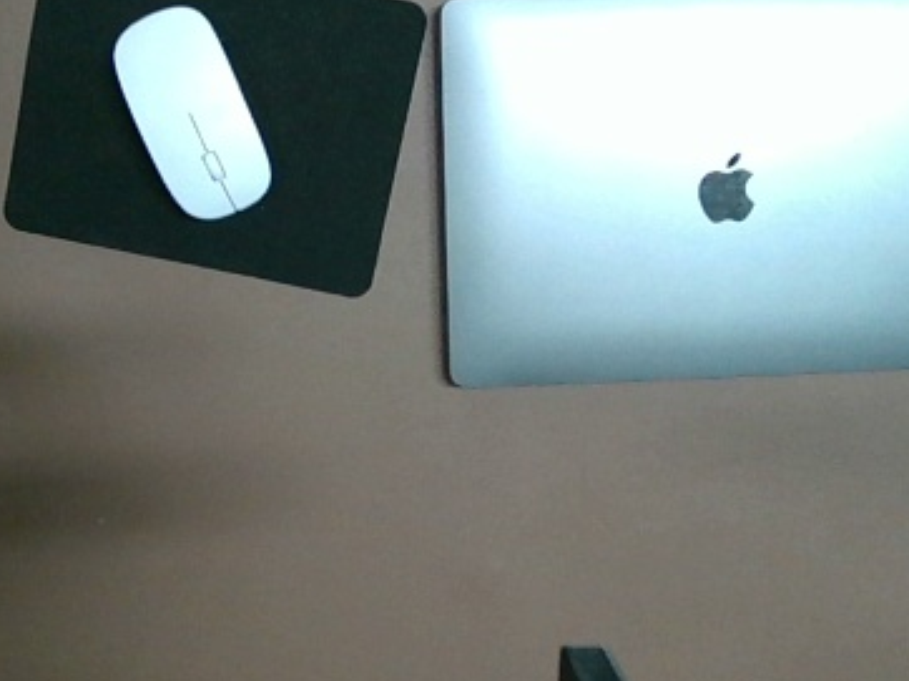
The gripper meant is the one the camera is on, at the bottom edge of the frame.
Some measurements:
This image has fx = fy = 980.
gripper-frame offset to the silver-grey laptop: 9 in right; 4 in up; 15 in forward
